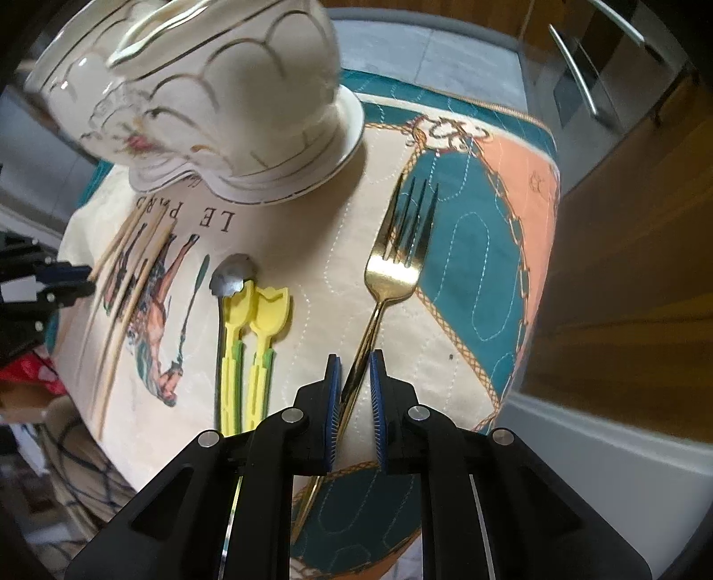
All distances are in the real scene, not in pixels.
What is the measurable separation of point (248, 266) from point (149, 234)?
0.319ft

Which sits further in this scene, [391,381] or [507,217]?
[507,217]

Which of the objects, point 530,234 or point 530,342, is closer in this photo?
point 530,234

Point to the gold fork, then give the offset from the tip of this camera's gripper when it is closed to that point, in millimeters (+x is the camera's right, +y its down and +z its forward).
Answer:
[392,268], offset (16, -50, 4)

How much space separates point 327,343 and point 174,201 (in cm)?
14.9

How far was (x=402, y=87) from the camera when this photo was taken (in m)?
0.150

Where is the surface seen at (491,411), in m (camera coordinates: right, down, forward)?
(0.068, 0.059, 0.119)

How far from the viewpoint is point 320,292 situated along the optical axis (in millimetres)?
135

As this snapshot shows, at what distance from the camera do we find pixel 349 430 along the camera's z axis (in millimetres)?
121

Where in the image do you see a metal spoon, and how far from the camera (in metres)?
(232, 277), 0.135 metres

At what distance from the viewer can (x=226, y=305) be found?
0.133m

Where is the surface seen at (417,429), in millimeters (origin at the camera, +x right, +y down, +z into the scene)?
(18, 39, 73)

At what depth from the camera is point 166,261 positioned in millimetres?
148

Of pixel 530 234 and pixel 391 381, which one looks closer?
pixel 391 381

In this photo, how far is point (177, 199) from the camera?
156 mm

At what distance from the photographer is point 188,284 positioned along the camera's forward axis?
0.143 meters

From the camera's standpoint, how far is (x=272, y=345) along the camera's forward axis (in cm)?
13.2

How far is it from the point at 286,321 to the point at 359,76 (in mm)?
178

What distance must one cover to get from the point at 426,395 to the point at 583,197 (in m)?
0.541
